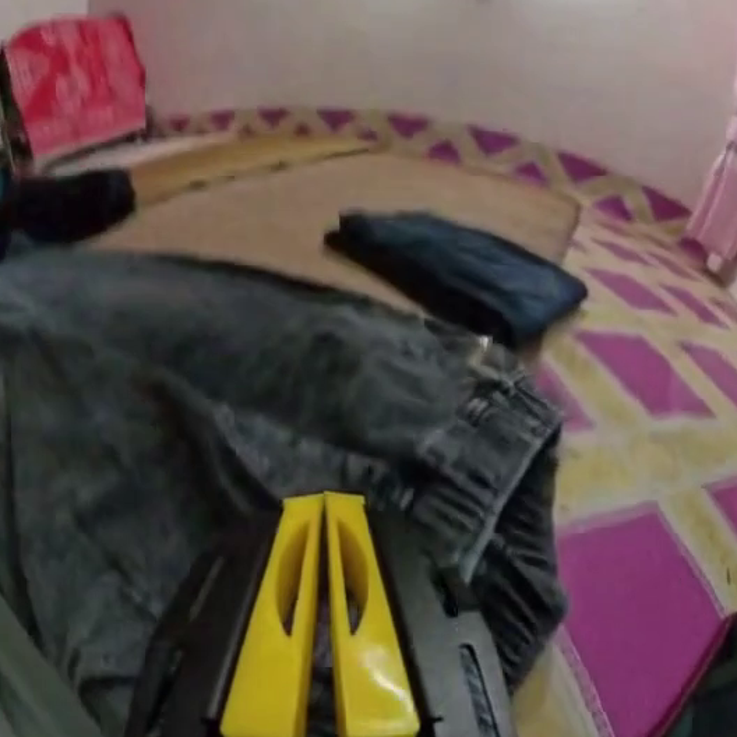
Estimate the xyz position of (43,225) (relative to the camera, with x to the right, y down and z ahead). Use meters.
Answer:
(-0.654, -0.365, 0.657)

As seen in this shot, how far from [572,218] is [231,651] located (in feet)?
4.681

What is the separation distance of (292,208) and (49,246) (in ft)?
1.700

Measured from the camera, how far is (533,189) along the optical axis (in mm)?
1472

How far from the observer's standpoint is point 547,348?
18.23 inches

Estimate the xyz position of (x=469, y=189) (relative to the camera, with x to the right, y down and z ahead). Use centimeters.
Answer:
(31.6, -57.5, 120.4)

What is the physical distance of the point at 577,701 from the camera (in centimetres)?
15.5

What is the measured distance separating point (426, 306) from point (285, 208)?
0.499 meters

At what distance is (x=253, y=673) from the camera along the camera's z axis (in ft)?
0.172

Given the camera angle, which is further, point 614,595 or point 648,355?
point 648,355

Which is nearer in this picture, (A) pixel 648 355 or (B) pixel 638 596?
(B) pixel 638 596

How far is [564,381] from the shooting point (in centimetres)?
40.9

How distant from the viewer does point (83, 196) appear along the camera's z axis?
67.0cm

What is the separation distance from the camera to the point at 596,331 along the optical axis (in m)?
0.533

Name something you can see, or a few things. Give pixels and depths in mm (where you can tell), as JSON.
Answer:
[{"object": "jeans", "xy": [212, 405]}, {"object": "purple-and-yellow patterned mat", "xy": [659, 572], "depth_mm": 231}]

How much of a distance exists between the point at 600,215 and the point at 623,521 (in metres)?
1.495

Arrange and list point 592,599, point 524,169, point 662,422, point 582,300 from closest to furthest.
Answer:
point 592,599, point 662,422, point 582,300, point 524,169

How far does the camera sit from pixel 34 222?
0.648 meters
